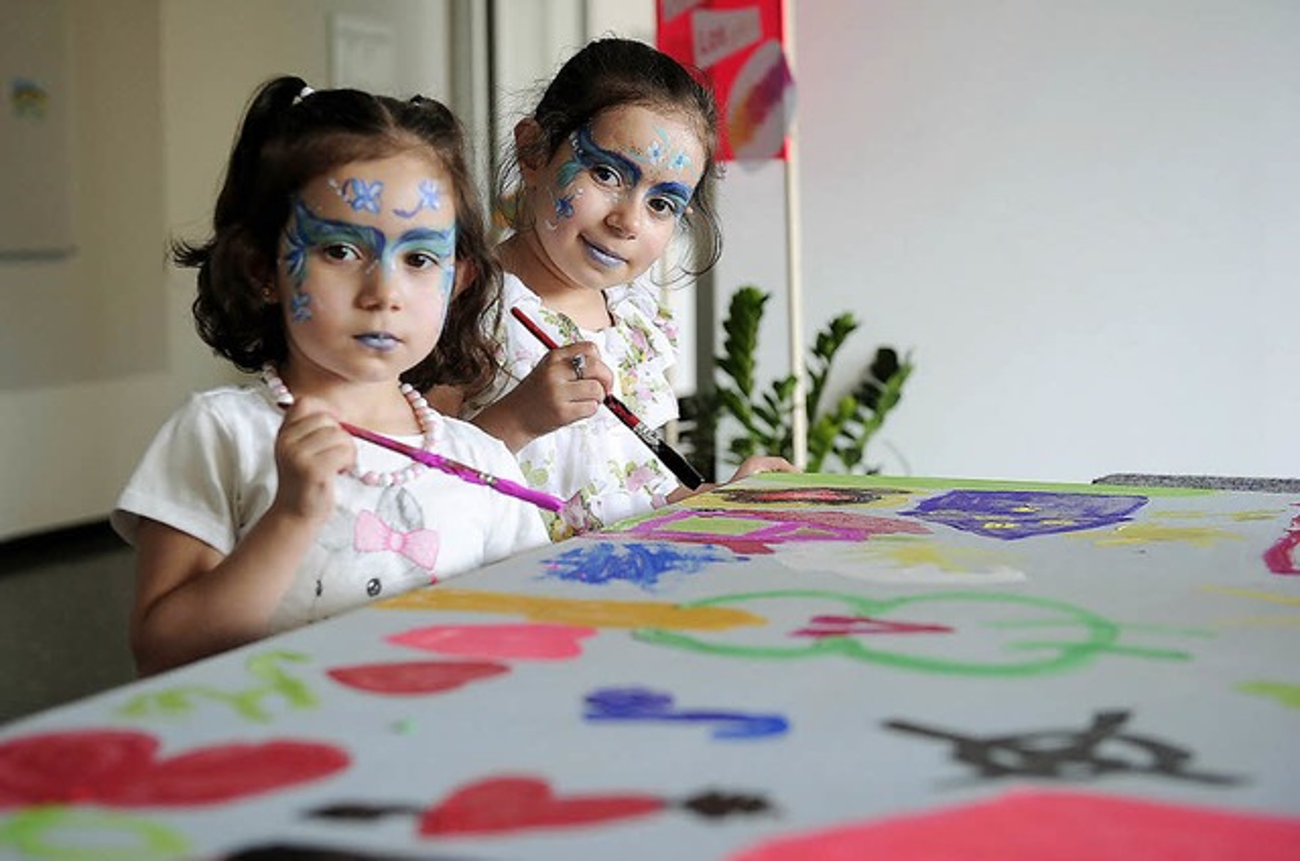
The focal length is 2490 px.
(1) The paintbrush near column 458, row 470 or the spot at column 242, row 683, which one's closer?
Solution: the spot at column 242, row 683
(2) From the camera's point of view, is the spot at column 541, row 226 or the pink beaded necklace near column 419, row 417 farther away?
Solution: the spot at column 541, row 226
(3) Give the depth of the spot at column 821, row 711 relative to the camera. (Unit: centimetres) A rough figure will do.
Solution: 111 cm
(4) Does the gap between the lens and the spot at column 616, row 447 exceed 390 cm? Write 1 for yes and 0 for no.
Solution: 0
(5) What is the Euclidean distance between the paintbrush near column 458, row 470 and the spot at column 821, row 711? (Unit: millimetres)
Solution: 492 mm
